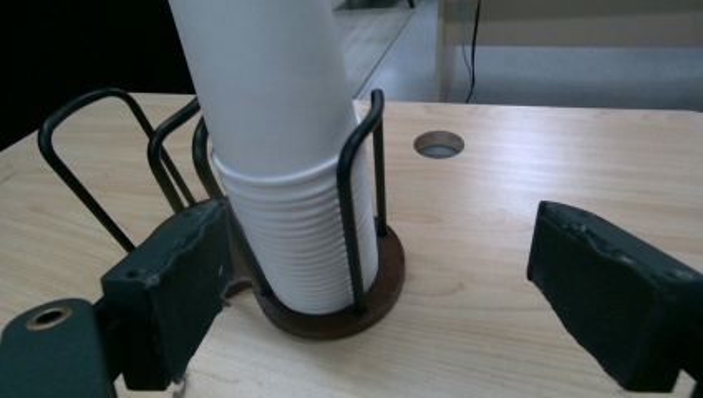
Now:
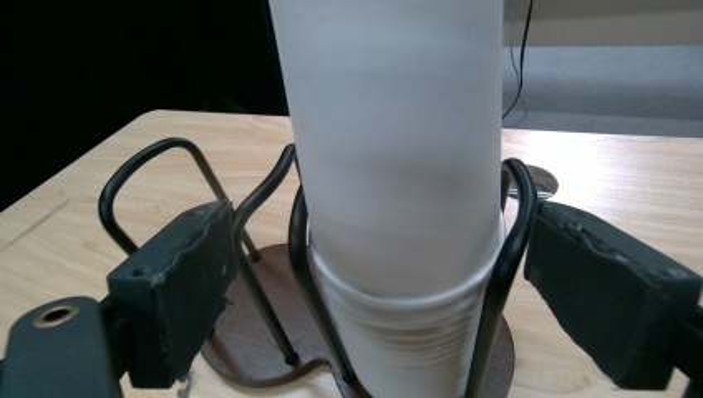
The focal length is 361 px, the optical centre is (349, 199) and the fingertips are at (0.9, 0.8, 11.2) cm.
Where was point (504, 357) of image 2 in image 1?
[395, 270]
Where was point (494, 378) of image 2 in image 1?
[385, 286]
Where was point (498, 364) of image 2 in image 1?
[389, 275]
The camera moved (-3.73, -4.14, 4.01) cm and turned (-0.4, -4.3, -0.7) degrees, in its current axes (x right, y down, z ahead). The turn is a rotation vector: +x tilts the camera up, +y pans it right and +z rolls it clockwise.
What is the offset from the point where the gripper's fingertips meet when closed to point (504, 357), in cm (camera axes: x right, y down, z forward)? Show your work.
In image 1: (395, 270)
Lens distortion: small
Corrected for the turn = (395, 270) rotated by (0.4, 4.3, 0.7) degrees = (422, 269)
Parallax in y = 269 - 357 = -88 px
Pixels from centre = 269 - 199 = 70 px
Depth = (focal length × move down - pixels from centre × move ahead) / parallax = (361 × (-4.14) - 70 × 4.01) / (-88) = (-1494.54 - 280.7) / (-88) = -1775.24 / (-88) = 20.2 cm
Right of the camera = (x - centre x) × depth / focal length = (504 - 349) × 20.2 / 361 = 8.7 cm
Down from the camera = (y - centre y) × depth / focal length = (357 - 199) × 20.2 / 361 = 8.8 cm
From the fingertips = (right, down, depth) - fingertips = (8.7, 8.8, 20.2) - (0.9, 0.8, 11.2) = (7.8, 8.0, 9.0) cm
Between the fingers? no
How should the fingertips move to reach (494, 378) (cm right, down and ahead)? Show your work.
In image 1: (385, 286)
Lens distortion: small
Corrected for the turn = (385, 286) rotated by (0.4, 4.3, 0.7) degrees = (411, 285)
Parallax in y = 285 - 378 = -93 px
Pixels from centre = 285 - 199 = 86 px
Depth = (focal length × move down - pixels from centre × move ahead) / parallax = (361 × (-4.14) - 86 × 4.01) / (-93) = (-1494.54 - 344.86) / (-93) = -1839.4 / (-93) = 19.8 cm
Right of the camera = (x - centre x) × depth / focal length = (494 - 349) × 19.8 / 361 = 8.0 cm
Down from the camera = (y - centre y) × depth / focal length = (378 - 199) × 19.8 / 361 = 9.8 cm
From the fingertips = (right, down, depth) - fingertips = (8.0, 9.8, 19.8) - (0.9, 0.8, 11.2) = (7.1, 9.0, 8.6) cm
Between the fingers? no
